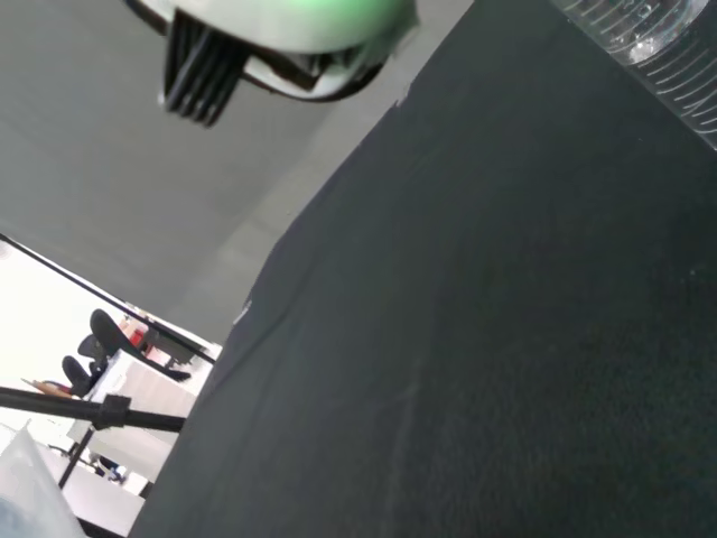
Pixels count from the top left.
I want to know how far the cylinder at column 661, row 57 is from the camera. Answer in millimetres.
143 mm

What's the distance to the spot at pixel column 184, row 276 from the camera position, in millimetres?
2111 mm

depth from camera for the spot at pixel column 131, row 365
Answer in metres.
2.584 m

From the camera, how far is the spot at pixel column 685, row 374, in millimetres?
177 mm

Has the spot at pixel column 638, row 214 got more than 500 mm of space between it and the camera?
No

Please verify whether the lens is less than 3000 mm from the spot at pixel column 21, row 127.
Yes

